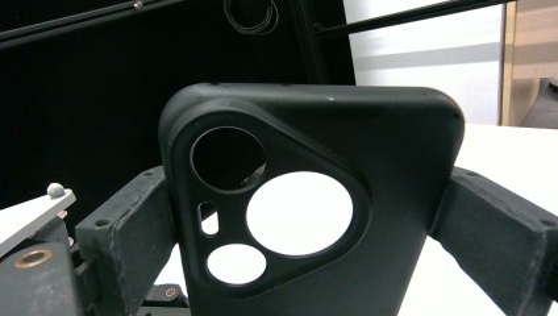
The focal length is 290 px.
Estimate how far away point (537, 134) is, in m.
0.387
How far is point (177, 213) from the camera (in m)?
0.081
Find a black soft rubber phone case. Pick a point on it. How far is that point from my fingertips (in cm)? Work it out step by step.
Where the fingertips would meet: at (300, 174), depth ≈ 11.2 cm
Black soft rubber phone case: at (246, 133), depth ≈ 7.6 cm
Ahead = object depth − fingertip depth = 7.6 − 11.2 = -3.6 cm
Right of the fingertips ≈ -1.7 cm
Down from the fingertips ≈ -1.3 cm
Total distance = √(ahead² + right² + down²) = √((-3.6)² + (-1.7)² + (-1.3)²) = 4.2 cm
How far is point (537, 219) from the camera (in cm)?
6.1
